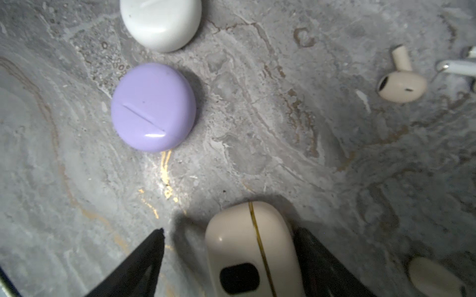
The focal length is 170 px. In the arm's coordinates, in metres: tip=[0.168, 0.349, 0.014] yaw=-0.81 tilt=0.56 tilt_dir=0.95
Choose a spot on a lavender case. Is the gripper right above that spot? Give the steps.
Lavender case: pixel (153, 107)
Spot straight below the gripper: (227, 238)
Gap right in the image ≈ -0.038 m
Gap up in the image ≈ 0.068 m
Image right, in the arm's axes = (cos(yaw), sin(yaw)) = (cos(-0.81), sin(-0.81)) = (0.689, -0.724)
Image up, in the arm's axes = (-sin(yaw), cos(yaw)) = (0.724, 0.689)
Move = gap right * image right + gap up * image up = -0.038 * (0.689, -0.724) + 0.068 * (0.724, 0.689) = (0.023, 0.074) m
Goal = tip + move = (0.168, 0.349) + (0.023, 0.074) = (0.191, 0.423) m
Distance to move = sqrt(0.023^2 + 0.074^2) = 0.077 m
Lined up (within 0.02 m)? 0.077 >= 0.02, so no
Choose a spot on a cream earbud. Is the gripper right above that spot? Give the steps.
Cream earbud: pixel (401, 86)
Spot straight below the gripper: (227, 238)
Gap right in the image ≈ 0.091 m
Gap up in the image ≈ 0.077 m
Image right, in the arm's axes = (cos(yaw), sin(yaw)) = (cos(-0.81), sin(-0.81)) = (0.689, -0.724)
Image up, in the arm's axes = (-sin(yaw), cos(yaw)) = (0.724, 0.689)
Move = gap right * image right + gap up * image up = 0.091 * (0.689, -0.724) + 0.077 * (0.724, 0.689) = (0.118, -0.013) m
Goal = tip + move = (0.168, 0.349) + (0.118, -0.013) = (0.286, 0.336) m
Distance to move = sqrt(0.118^2 + (-0.013)^2) = 0.119 m
Lined up (within 0.02 m)? 0.119 >= 0.02, so no
